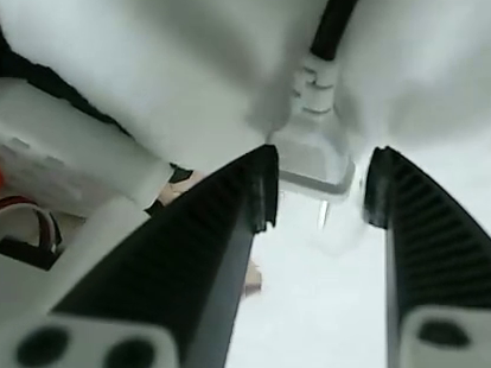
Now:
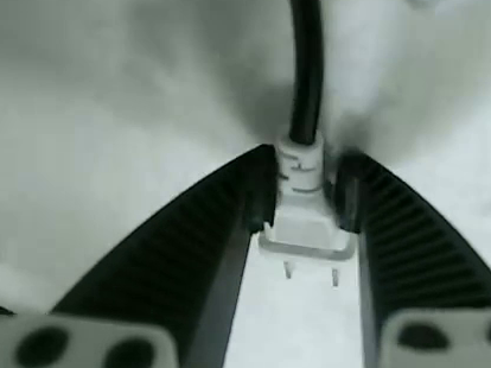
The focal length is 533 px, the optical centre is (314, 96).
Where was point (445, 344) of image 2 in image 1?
on the gripper
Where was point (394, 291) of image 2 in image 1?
on the gripper
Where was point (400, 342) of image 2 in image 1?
on the gripper
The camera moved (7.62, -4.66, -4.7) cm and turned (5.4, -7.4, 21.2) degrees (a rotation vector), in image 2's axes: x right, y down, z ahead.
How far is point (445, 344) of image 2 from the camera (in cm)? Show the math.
Match in image 1: it moves with the camera, so can't triangulate
Estimated depth ≈ 7.4 cm
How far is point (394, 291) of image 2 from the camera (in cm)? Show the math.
Match in image 1: it moves with the camera, so can't triangulate
Estimated depth ≈ 8.8 cm
